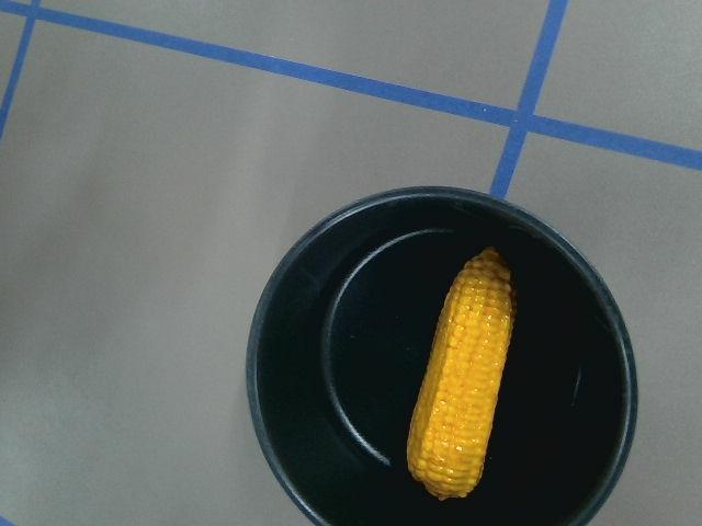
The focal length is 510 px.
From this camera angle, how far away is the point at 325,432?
0.937 feet

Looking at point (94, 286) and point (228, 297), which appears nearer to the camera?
point (228, 297)

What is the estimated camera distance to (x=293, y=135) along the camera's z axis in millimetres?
340

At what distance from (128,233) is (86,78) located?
0.429 feet

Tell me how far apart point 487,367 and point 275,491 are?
17.3 centimetres

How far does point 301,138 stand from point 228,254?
94 mm

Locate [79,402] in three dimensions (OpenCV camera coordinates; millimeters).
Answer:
(-205, 107, 386)

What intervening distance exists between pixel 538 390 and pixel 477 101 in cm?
17.1

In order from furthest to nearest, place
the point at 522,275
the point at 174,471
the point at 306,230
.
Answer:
the point at 174,471, the point at 306,230, the point at 522,275

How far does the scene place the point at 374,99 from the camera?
32.4 centimetres

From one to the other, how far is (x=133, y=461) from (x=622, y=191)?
369 mm

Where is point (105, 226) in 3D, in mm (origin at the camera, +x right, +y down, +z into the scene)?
(-184, -27, 384)

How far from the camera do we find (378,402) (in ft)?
0.999

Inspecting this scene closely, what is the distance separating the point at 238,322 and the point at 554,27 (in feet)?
0.879

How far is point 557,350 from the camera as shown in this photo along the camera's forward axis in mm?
279

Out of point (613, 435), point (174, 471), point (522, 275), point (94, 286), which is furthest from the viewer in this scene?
point (94, 286)

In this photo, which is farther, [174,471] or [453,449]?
[174,471]

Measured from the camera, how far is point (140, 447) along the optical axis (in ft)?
1.205

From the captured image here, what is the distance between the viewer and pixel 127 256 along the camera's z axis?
0.377 meters

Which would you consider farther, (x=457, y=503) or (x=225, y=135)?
(x=225, y=135)

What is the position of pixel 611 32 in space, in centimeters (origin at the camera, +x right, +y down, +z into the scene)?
(14.6, -12.9, 28.3)

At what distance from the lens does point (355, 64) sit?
32.8 cm

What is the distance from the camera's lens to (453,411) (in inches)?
9.91
